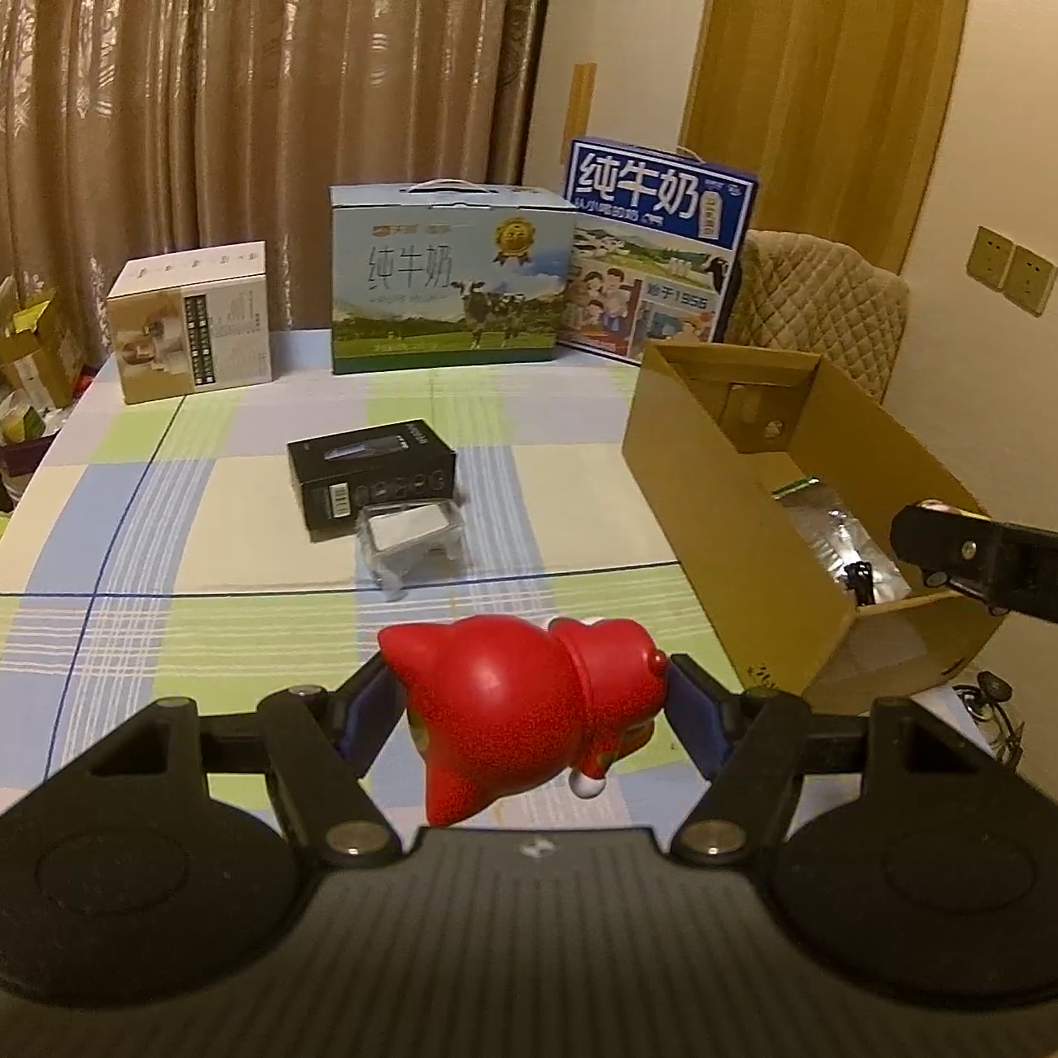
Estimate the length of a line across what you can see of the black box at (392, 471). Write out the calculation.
Actual size ≈ 13.1 cm
Edge pixels: (297, 490), (455, 460)
Size in pixels = √((455 − 297)² + (490 − 460)²) = 161 px
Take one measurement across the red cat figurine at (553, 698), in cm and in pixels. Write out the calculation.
Actual size ≈ 5.9 cm
Edge pixels: (411, 727), (665, 676)
Size in pixels = √((665 − 411)² + (727 − 676)²) = 259 px
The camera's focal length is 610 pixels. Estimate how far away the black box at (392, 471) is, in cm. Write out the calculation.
Distance from the camera = focal length × actual size ÷ size in pixels = 610 × 13.1 ÷ 161 = 49.6 cm
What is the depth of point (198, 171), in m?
1.145
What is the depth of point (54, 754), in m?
0.281
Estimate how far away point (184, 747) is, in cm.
7.3
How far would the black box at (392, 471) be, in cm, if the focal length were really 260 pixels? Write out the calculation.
Distance from the camera = focal length × actual size ÷ size in pixels = 260 × 13.1 ÷ 161 = 21.2 cm
